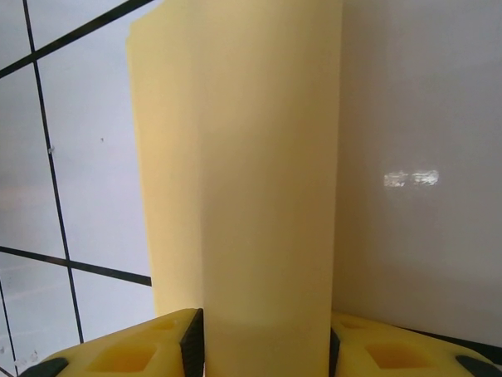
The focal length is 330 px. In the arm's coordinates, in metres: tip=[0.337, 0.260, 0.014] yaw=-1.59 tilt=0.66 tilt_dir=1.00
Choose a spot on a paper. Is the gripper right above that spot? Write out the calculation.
Paper: at (253, 166)
Spot straight below the gripper: (260, 323)
Offset right in the image ≈ 0.010 m, after correcting for the viewing angle (in raw pixels, the point is left of the landing spot)
Offset up in the image ≈ 0.045 m
Image right, in the arm's axes = (cos(yaw), sin(yaw)) = (cos(-1.59), sin(-1.59)) = (-0.019, -1.000)
Image up, in the arm's axes = (-sin(yaw), cos(yaw)) = (1.000, -0.019)
Move = offset right * image right + offset up * image up = 0.010 * (-0.019, -1.000) + 0.045 * (1.000, -0.019) = (0.045, -0.011) m
Target = tip + move = (0.337, 0.260) + (0.045, -0.011) = (0.382, 0.249) m
Distance to move = sqrt(0.045^2 + (-0.011)^2) = 0.046 m
Lined up (within 0.02 m)? 0.046 >= 0.02, so no
